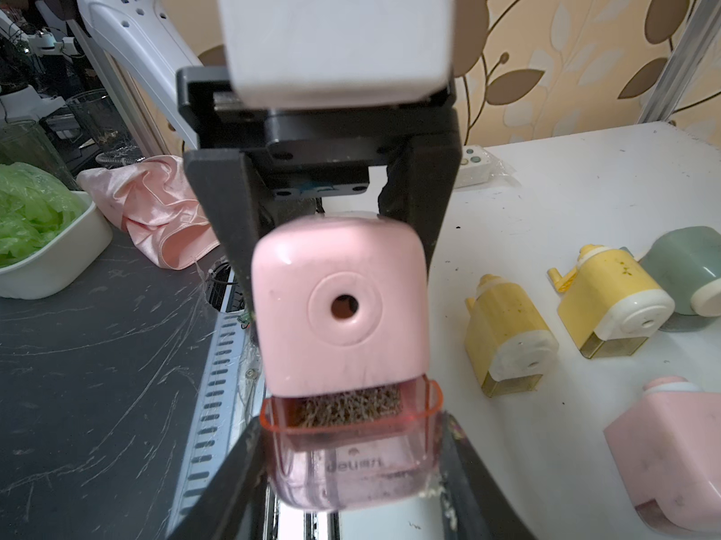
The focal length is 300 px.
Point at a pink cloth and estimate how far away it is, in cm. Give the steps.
Location: (152, 210)
Endpoints: (127, 165), (173, 269)
Apparent size = sqrt((173 - 127)**2 + (269 - 165)**2) = 114 px
Real size ~ 17.6 cm
Distance from the camera = focal length * real size / apparent size = 300 * 17.6 / 114 = 46.3 cm
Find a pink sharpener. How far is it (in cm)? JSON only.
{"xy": [341, 308], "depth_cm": 9.1}
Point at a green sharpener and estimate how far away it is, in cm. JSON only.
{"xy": [704, 276], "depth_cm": 26.5}
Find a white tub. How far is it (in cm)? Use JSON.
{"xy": [30, 267], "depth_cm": 38.4}
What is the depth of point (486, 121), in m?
0.624
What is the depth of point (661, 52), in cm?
55.7
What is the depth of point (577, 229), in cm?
41.7
